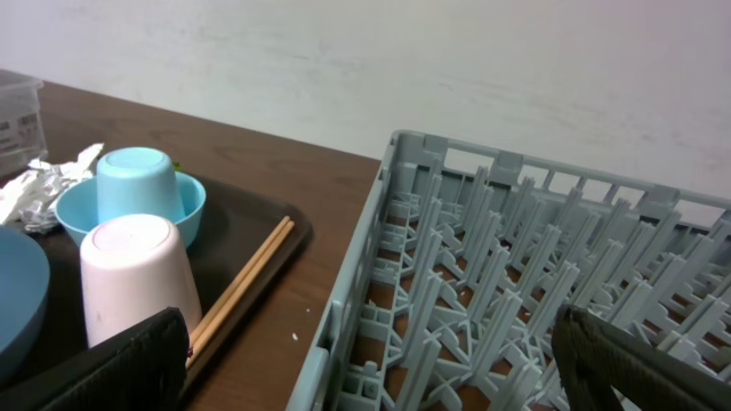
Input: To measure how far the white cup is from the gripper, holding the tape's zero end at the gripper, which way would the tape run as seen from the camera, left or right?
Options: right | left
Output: left
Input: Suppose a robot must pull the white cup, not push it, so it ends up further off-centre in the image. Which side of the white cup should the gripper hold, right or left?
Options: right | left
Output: left
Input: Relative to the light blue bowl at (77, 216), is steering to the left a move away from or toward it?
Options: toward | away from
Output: toward
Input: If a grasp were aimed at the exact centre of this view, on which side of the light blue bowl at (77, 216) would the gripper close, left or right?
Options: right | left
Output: right
